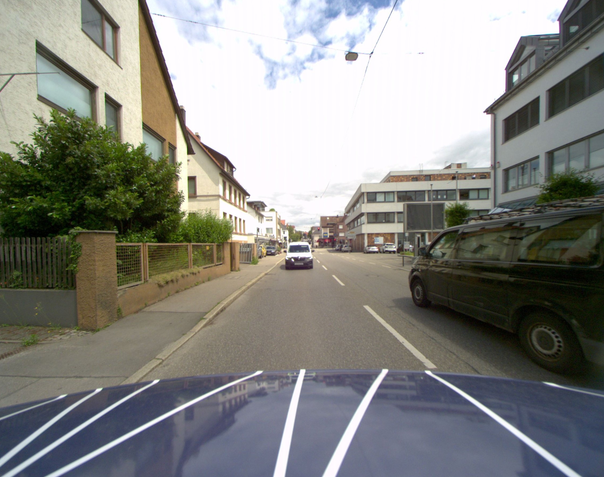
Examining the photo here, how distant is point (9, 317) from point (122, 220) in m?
2.41

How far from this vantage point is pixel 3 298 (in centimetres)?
435

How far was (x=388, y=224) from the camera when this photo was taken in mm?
42514

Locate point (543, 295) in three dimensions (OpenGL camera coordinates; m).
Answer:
(2.81, -0.67, -2.79)

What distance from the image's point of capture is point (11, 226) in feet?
16.2

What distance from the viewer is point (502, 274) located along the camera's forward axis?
3395mm

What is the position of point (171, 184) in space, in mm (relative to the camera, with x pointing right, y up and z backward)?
(-3555, 1465, -6731)

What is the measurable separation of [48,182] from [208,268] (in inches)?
231

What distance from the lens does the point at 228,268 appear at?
1219 centimetres

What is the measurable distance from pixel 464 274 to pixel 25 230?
8.19m

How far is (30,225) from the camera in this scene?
466 centimetres

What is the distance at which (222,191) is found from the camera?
2098 cm

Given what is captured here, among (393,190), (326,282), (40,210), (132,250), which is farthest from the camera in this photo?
(393,190)

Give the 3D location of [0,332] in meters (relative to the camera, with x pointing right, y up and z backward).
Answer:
(-5.32, -1.66, -4.28)

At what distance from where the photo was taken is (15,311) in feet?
14.0

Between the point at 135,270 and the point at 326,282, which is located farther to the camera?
the point at 326,282

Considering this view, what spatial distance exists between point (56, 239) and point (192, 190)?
54.4 feet

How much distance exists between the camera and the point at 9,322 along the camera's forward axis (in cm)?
424

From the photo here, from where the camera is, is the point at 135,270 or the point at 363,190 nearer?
the point at 135,270

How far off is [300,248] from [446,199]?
3770 centimetres

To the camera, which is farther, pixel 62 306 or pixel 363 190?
pixel 363 190

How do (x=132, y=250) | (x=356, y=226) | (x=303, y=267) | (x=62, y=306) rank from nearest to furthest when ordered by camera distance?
1. (x=62, y=306)
2. (x=132, y=250)
3. (x=303, y=267)
4. (x=356, y=226)

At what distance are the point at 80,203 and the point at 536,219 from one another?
25.7 feet
